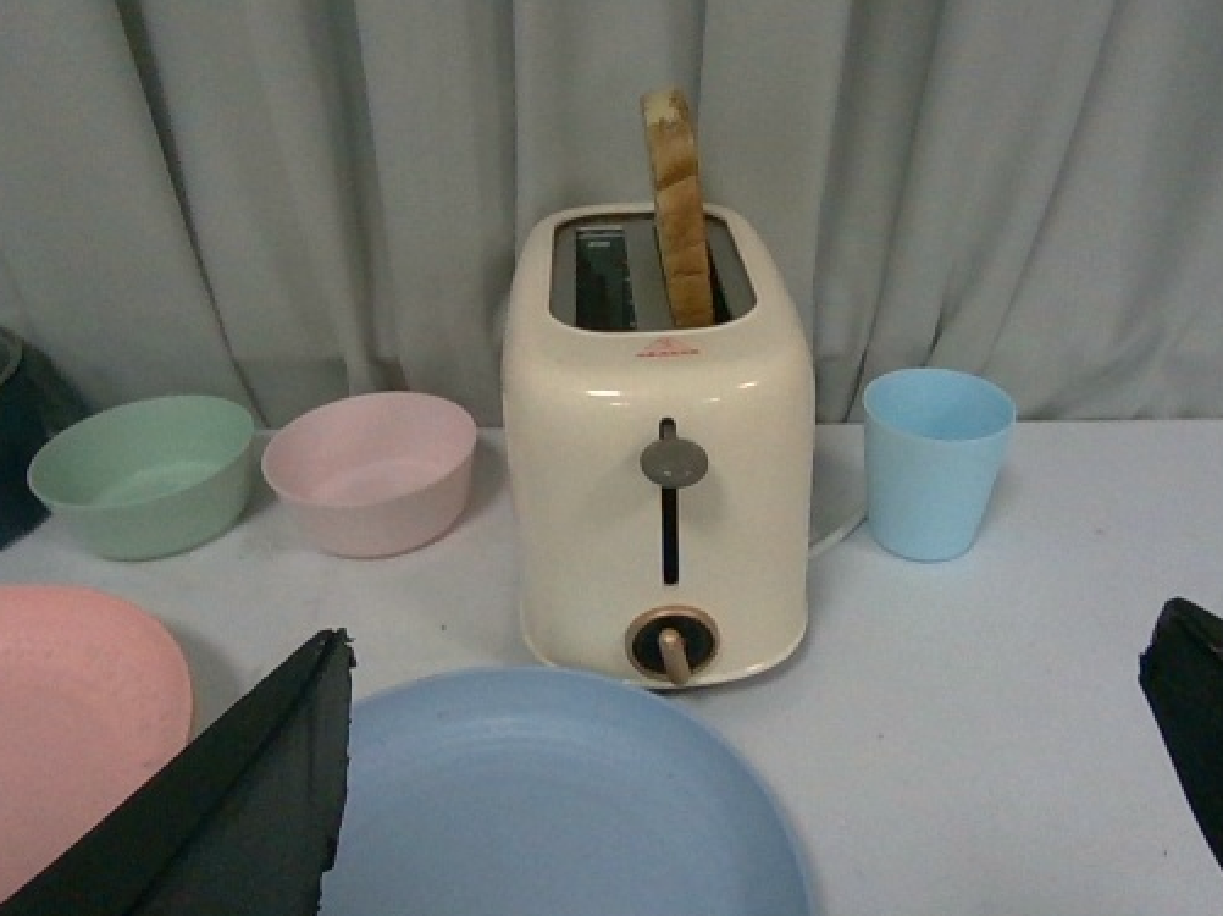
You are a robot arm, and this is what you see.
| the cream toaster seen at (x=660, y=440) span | 18.9 centimeters |
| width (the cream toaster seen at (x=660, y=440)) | 12.2 centimeters |
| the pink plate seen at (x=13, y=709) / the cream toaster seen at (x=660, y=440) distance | 32.3 centimeters |
